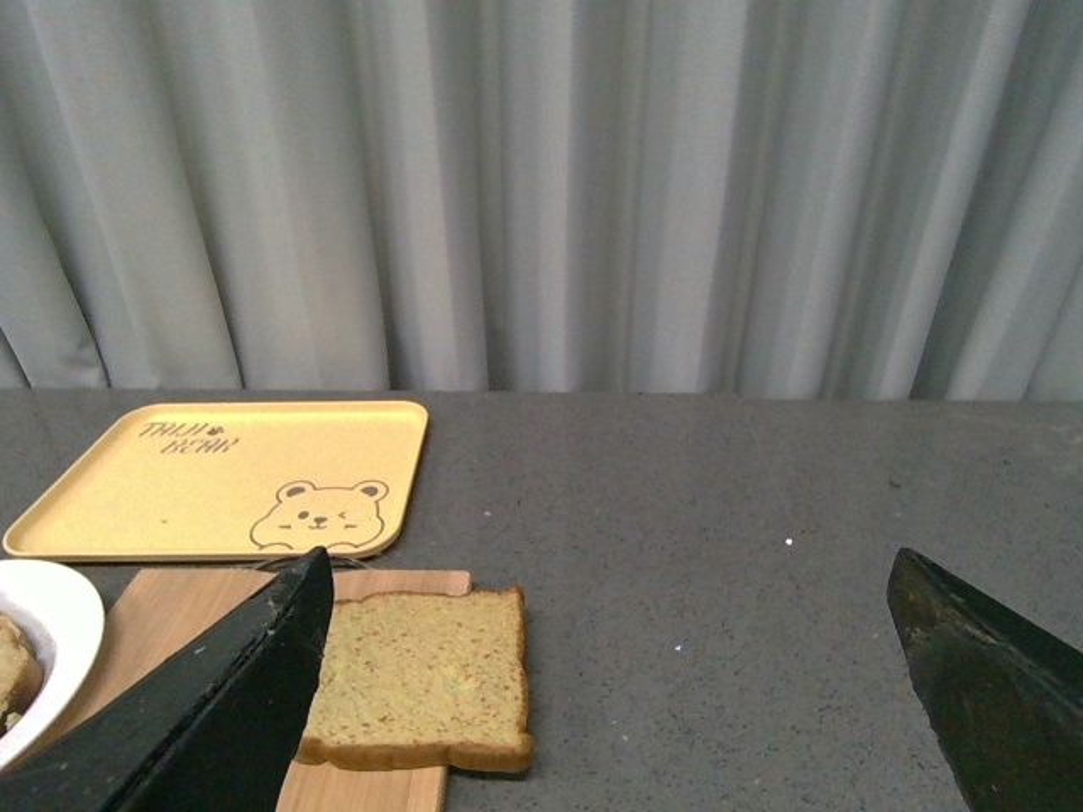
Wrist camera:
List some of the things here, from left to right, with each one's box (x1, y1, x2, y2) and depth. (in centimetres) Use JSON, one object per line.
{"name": "white plate", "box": [0, 560, 105, 770], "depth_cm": 42.1}
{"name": "gray curtain", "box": [0, 0, 1083, 399], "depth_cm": 66.9}
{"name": "brown bread slice", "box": [0, 614, 44, 736], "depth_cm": 37.7}
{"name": "yellow tray", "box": [3, 401, 428, 560], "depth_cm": 59.3}
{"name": "wooden cutting board", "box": [36, 568, 470, 812], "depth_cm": 44.6}
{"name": "brown bread slice", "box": [296, 587, 533, 771], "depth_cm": 37.7}

